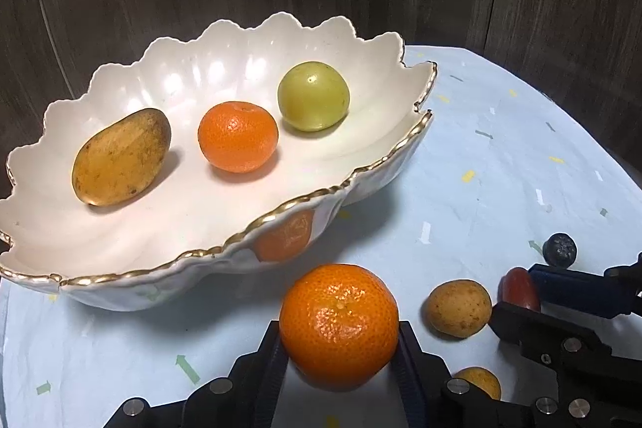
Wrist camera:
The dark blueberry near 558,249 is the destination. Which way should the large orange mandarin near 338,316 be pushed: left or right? right
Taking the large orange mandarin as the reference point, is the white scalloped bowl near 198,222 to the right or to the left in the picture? left
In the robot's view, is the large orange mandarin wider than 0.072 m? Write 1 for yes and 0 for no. 0
